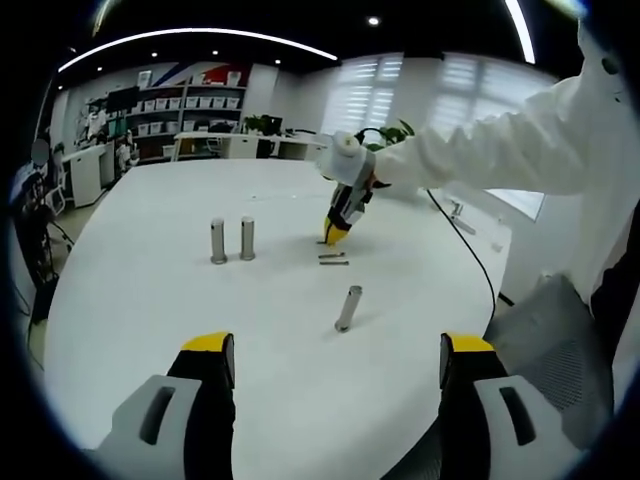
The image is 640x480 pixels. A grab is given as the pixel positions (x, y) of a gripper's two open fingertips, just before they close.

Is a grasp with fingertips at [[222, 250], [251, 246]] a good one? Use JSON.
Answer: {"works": false, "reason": "misses"}

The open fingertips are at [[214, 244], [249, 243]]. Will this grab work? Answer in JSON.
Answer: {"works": false, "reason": "finger_hits_object"}

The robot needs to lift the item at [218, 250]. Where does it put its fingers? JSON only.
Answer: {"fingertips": [[200, 242], [235, 240]]}

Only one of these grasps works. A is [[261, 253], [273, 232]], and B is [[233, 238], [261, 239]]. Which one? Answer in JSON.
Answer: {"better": "B", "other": "misses"}

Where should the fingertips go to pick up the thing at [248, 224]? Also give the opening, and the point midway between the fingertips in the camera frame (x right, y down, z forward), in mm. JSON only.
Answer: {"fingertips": [[228, 238], [265, 236]], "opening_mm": 58, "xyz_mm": [-129, -10, 300]}

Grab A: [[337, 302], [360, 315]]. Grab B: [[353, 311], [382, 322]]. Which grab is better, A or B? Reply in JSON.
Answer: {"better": "A", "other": "finger_hits_object"}

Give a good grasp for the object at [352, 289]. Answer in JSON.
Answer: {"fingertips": [[333, 303], [362, 315]]}

